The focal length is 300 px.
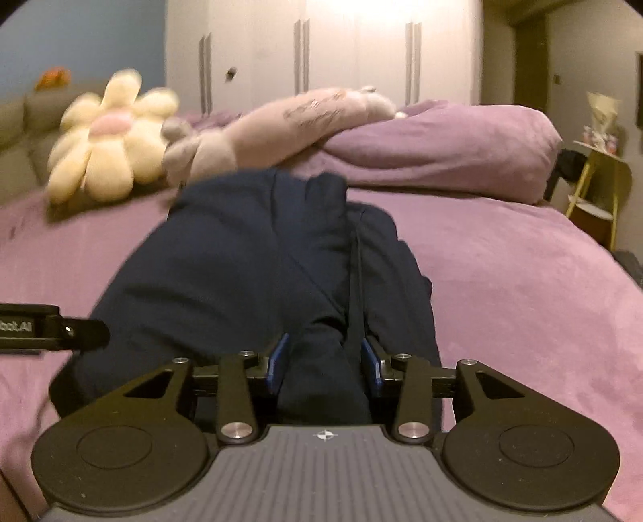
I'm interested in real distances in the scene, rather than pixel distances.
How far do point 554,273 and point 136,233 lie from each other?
708 mm

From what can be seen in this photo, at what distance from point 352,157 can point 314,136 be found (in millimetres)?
108

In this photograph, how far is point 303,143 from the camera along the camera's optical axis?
0.663 metres

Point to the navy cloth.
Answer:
(322, 361)

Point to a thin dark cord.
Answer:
[355, 289]

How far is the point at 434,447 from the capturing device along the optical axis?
0.051 metres

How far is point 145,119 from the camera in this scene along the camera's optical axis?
73.2cm

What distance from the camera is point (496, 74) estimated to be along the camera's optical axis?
263.4 centimetres

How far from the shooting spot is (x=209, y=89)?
1.955 m

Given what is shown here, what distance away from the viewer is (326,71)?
5.940 feet

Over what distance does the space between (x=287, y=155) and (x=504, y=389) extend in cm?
69.5

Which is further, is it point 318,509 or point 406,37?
point 406,37

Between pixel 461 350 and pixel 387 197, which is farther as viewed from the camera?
pixel 387 197

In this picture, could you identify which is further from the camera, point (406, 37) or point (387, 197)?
point (406, 37)

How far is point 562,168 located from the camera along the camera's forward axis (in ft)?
5.094

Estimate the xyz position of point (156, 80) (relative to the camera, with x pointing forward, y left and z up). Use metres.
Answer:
(1.822, 1.416, 1.616)

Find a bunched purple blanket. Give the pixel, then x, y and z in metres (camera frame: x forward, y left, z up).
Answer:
(442,152), at (0.577, -0.252, 0.262)

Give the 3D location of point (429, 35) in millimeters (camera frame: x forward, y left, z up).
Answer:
(1530, -735, 1689)

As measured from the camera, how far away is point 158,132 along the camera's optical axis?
729mm

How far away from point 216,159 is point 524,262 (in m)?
0.625
